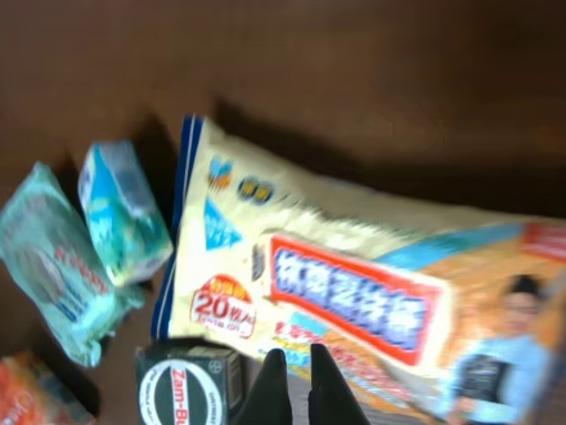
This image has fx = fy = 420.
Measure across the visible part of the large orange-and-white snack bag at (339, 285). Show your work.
True span ≈ 19.3 cm
Endpoints: (178, 249), (562, 336)
Span in pixels = sqrt((562 - 178)^2 + (336 - 249)^2) = 394 px
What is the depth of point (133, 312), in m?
0.28
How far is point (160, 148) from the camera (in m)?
0.28
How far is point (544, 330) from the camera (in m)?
0.17
